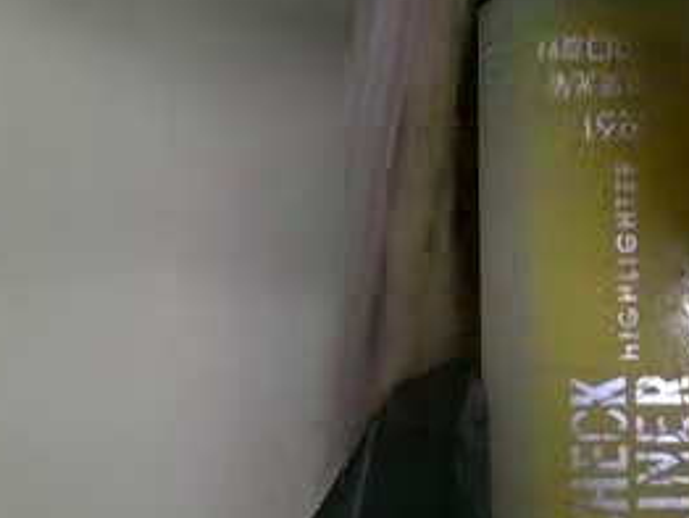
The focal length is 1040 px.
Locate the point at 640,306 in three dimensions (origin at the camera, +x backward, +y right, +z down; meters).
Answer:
(-0.084, 0.025, 0.004)

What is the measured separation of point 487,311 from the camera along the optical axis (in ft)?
0.289

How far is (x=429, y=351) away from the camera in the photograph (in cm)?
9.5

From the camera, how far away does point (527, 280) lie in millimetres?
87

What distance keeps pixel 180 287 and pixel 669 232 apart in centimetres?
6.7

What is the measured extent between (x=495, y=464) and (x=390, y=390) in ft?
0.046

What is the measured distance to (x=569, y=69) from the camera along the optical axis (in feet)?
0.297

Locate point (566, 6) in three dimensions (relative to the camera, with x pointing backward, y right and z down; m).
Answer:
(-0.092, 0.020, -0.023)

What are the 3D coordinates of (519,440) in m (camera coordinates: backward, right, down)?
(-0.084, 0.014, 0.015)

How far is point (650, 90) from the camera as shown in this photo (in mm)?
89

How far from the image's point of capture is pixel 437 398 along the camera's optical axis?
0.084m

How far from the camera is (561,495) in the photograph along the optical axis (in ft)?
0.270

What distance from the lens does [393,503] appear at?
0.072 meters

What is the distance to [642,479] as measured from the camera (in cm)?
8.1
